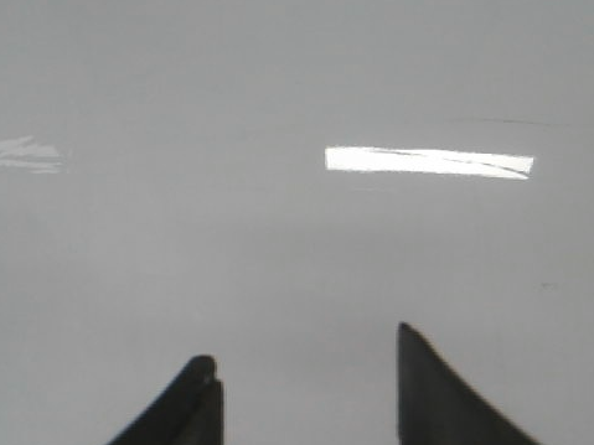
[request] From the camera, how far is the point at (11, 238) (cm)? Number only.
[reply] 42.0
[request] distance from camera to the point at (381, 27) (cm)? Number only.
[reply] 37.7
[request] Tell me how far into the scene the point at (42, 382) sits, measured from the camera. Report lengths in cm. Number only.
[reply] 42.2
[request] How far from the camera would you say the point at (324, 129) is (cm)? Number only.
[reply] 38.7
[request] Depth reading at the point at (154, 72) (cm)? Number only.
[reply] 40.0
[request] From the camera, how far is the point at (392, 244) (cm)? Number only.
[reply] 38.6
